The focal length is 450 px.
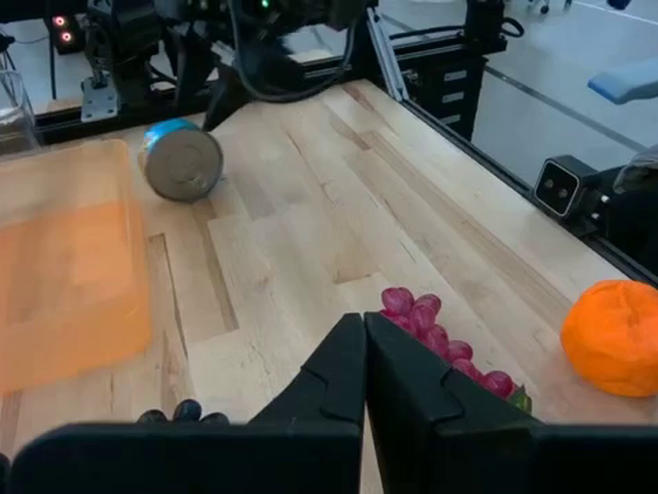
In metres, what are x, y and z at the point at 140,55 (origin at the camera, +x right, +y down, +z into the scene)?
(-0.265, -0.268, 0.618)

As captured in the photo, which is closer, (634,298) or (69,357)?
(634,298)

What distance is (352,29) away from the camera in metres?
0.651

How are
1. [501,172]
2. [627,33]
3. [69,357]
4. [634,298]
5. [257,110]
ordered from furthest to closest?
1. [627,33]
2. [257,110]
3. [501,172]
4. [69,357]
5. [634,298]

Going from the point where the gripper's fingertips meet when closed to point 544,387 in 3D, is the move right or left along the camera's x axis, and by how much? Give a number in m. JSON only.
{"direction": "right", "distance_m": 0.139}

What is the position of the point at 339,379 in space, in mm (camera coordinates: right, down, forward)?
(2, 21, 70)

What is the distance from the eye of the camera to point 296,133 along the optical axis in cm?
60.7

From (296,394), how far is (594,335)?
10.90 inches

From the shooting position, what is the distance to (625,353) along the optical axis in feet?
0.877

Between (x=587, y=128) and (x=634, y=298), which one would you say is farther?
(x=587, y=128)

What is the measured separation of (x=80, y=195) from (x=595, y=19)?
433.5 centimetres

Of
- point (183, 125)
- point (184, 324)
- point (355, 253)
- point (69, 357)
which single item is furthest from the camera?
point (183, 125)

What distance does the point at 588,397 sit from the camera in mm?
296

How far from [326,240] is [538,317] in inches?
7.72

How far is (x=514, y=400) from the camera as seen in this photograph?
0.816 feet

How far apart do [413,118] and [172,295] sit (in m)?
0.413

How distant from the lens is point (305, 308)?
36.9 centimetres

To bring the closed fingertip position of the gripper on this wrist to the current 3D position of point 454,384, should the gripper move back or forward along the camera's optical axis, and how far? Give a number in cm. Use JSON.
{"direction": "back", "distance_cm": 4.0}

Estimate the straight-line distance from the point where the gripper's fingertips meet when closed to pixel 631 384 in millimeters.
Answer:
256

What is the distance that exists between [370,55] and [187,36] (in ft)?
1.151

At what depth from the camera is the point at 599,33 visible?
338.9cm

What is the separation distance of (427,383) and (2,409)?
1.175ft

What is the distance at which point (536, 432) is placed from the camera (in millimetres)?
37

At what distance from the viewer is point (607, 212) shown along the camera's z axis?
400 mm

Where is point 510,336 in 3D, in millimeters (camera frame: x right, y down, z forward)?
(138, 68, 337)

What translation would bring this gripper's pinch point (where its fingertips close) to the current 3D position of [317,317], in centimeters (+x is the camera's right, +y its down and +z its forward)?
(-1.8, 3.7, 25.1)
